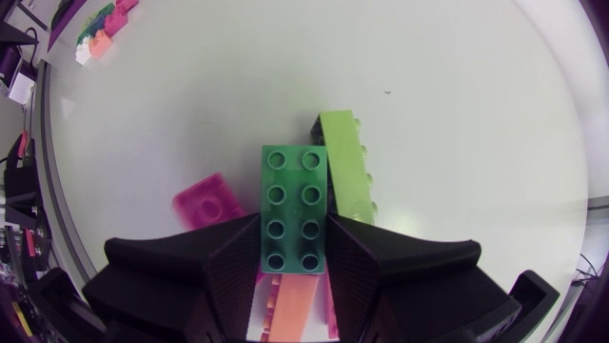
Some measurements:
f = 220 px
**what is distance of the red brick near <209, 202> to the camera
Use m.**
0.118

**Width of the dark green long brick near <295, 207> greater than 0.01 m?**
yep

